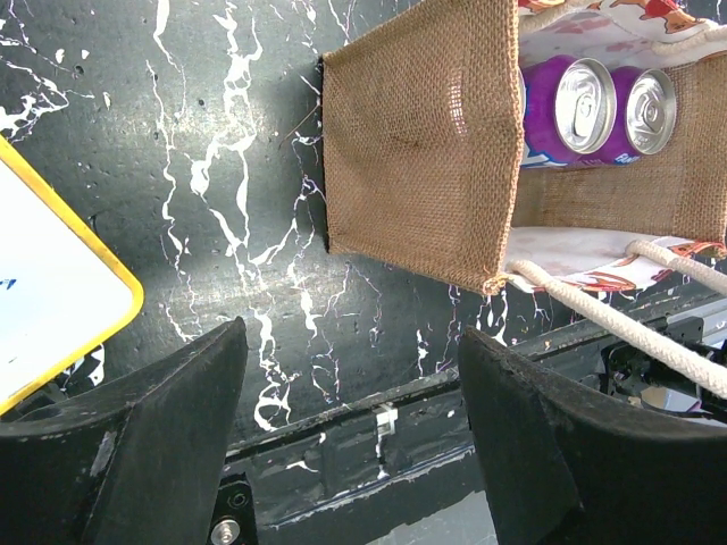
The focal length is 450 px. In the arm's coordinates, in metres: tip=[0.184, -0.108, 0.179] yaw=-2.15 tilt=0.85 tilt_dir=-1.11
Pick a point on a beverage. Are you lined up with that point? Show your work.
Beverage: at (569, 119)
Where the gripper would land, going straight down: (229, 267)
Error right in the image ≈ 0.169 m
Error up in the image ≈ 0.090 m
Image right, in the arm's axes = (cos(yaw), sin(yaw)) = (cos(-2.15), sin(-2.15)) = (-0.547, -0.837)
Image up, in the arm's axes = (-sin(yaw), cos(yaw)) = (0.837, -0.547)
Move = error right * image right + error up * image up = 0.169 * (-0.547, -0.837) + 0.090 * (0.837, -0.547) = (-0.017, -0.191) m
New position = tip + move = (0.184, -0.108) + (-0.017, -0.191) = (0.167, -0.299) m
Length of the move = sqrt((-0.017)^2 + (-0.191)^2) = 0.192 m
Lined up (within 0.02 m)? 0.192 >= 0.02, so no
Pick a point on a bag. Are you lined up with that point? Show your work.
Bag: at (429, 195)
Where the gripper would land, going straight down: (229, 267)
Error right in the image ≈ 0.075 m
Error up in the image ≈ 0.046 m
Image right, in the arm's axes = (cos(yaw), sin(yaw)) = (cos(-2.15), sin(-2.15)) = (-0.547, -0.837)
Image up, in the arm's axes = (-sin(yaw), cos(yaw)) = (0.837, -0.547)
Move = error right * image right + error up * image up = 0.075 * (-0.547, -0.837) + 0.046 * (0.837, -0.547) = (-0.003, -0.088) m
New position = tip + move = (0.184, -0.108) + (-0.003, -0.088) = (0.181, -0.196) m
Length of the move = sqrt((-0.003)^2 + (-0.088)^2) = 0.088 m
Lined up (within 0.02 m)? 0.088 >= 0.02, so no
